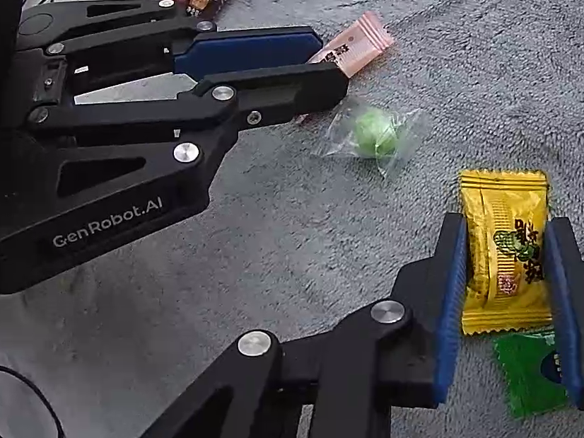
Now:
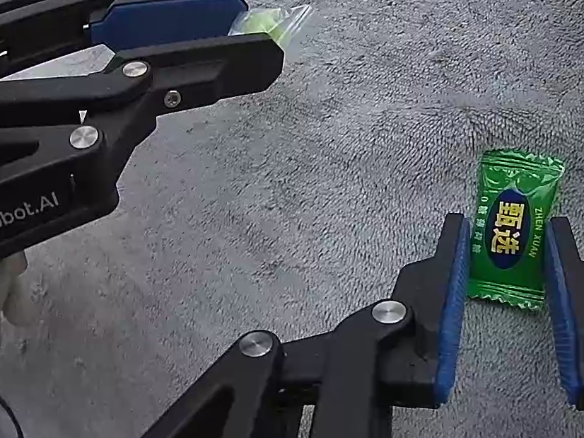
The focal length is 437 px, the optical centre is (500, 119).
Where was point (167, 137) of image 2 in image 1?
[222, 176]
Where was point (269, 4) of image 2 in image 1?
[331, 35]
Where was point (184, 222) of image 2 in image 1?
[241, 269]
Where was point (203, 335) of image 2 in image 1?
hidden
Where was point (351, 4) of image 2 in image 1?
[421, 45]
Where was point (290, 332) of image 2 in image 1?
hidden
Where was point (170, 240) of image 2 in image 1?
[225, 285]
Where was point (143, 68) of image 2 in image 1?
moved
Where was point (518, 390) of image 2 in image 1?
out of view
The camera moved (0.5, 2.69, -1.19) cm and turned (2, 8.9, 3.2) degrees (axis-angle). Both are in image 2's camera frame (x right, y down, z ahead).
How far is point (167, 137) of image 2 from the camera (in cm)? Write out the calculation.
In image 1: (222, 176)
Lens distortion: too large to triangulate
Depth by eye: about 13.9 cm
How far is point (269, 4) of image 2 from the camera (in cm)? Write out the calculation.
In image 1: (331, 35)
Lens distortion: too large to triangulate
Depth by eye: about 16.6 cm
